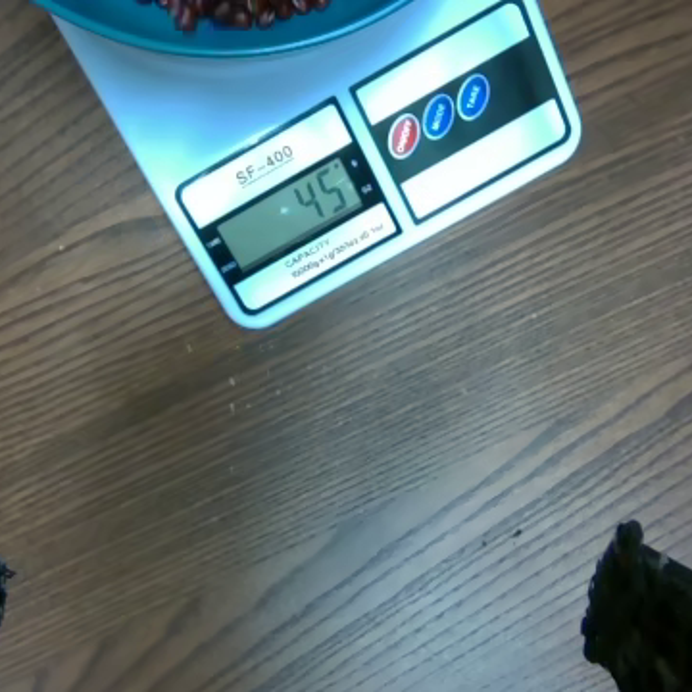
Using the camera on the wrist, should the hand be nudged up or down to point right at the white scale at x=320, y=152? up
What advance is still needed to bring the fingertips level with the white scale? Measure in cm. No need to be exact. 17 cm
